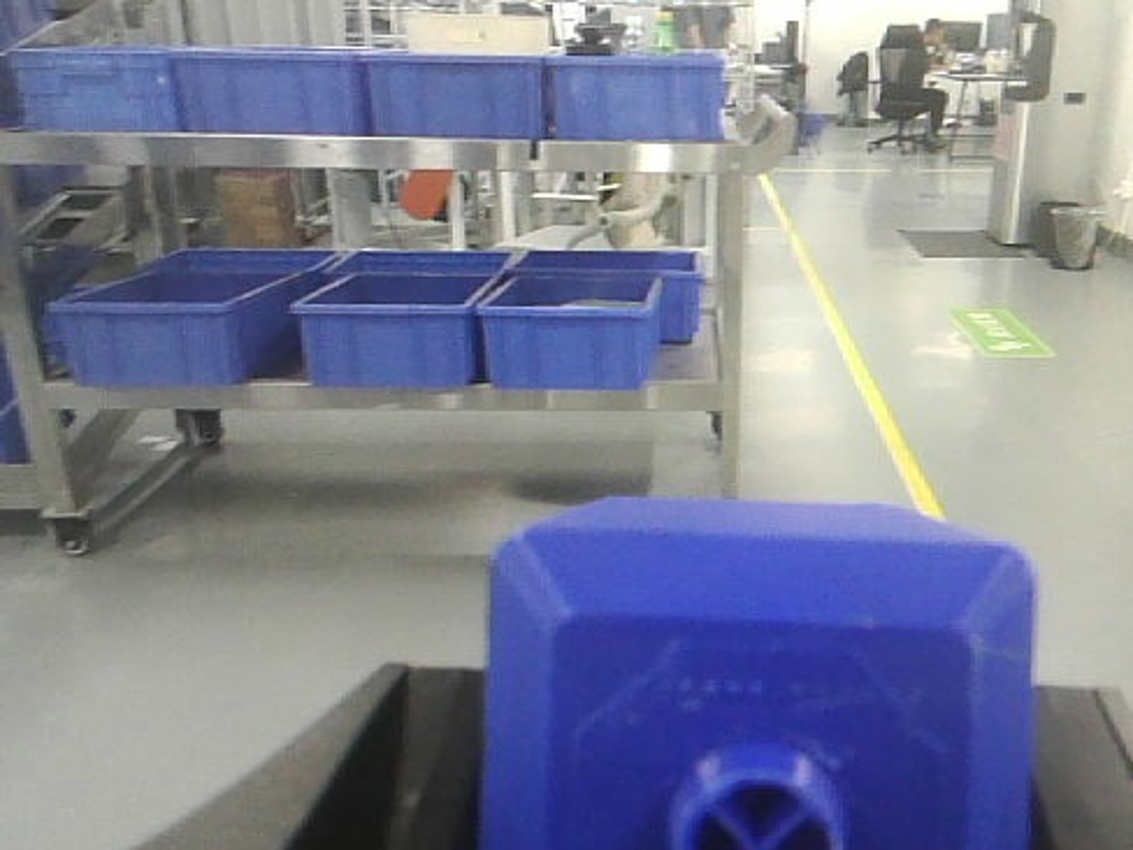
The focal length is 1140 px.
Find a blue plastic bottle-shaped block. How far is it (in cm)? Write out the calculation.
Location: (755, 802)
Edges: (486, 778), (1029, 796)
Span in pixels = sqrt((1029 - 486)^2 + (796 - 778)^2) = 543 px
Real span: about 4.3 cm
Depth = focal length * real span / span in pixels = 1140 * 4.3 / 543 = 9.0 cm
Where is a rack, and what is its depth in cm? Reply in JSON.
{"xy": [699, 372], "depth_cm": 253.1}
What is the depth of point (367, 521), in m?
2.73
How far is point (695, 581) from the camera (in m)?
0.09
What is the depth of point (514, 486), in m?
2.92
